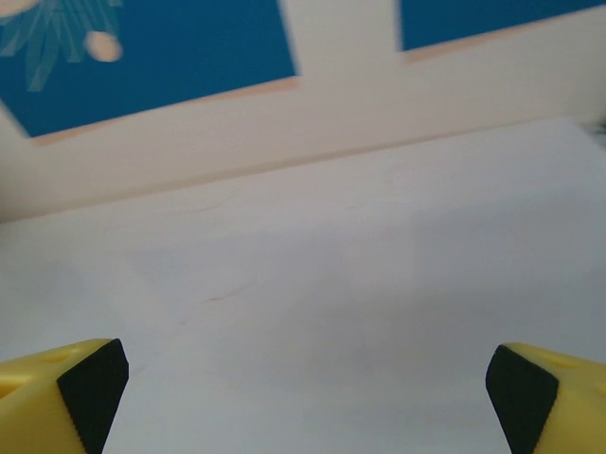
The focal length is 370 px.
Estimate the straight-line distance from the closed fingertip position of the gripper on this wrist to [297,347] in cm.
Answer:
24.7

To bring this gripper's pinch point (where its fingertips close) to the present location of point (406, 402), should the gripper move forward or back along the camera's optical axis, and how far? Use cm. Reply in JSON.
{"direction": "forward", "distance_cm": 18.0}

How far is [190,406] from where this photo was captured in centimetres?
31.3

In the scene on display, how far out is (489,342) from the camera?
29.1cm

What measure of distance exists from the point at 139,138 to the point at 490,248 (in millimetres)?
481

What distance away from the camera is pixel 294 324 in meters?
0.35

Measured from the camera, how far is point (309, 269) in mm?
394

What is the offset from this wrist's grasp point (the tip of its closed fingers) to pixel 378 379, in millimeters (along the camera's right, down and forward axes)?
(59, 87, 198)

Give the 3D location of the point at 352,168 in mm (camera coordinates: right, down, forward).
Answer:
(71, -80, 510)

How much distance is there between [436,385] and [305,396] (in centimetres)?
10.1

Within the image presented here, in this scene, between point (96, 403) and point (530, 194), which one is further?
point (530, 194)

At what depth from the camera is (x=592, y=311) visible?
0.950 ft

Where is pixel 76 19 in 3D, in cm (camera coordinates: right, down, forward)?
(-26.6, -24.6, 43.6)

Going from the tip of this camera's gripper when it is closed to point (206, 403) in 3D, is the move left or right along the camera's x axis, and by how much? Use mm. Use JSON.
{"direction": "left", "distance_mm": 81}

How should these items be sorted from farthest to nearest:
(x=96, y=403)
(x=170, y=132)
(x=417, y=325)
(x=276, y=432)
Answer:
(x=170, y=132) > (x=417, y=325) > (x=276, y=432) > (x=96, y=403)

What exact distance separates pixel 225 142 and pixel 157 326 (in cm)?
27.5

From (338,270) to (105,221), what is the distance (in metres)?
0.39

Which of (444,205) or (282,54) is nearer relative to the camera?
(444,205)

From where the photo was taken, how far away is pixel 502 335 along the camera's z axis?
0.29m

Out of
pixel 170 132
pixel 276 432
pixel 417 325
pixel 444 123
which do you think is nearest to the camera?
pixel 276 432

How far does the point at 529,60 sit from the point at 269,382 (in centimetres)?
46.4

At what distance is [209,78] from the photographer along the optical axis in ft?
1.56

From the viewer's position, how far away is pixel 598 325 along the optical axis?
281 millimetres

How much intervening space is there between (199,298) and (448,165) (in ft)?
1.11

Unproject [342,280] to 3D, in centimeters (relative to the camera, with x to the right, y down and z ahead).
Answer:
(4.1, 5.3, 37.3)

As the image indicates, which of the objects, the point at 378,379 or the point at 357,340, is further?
the point at 357,340

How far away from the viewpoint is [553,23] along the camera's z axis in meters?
0.41
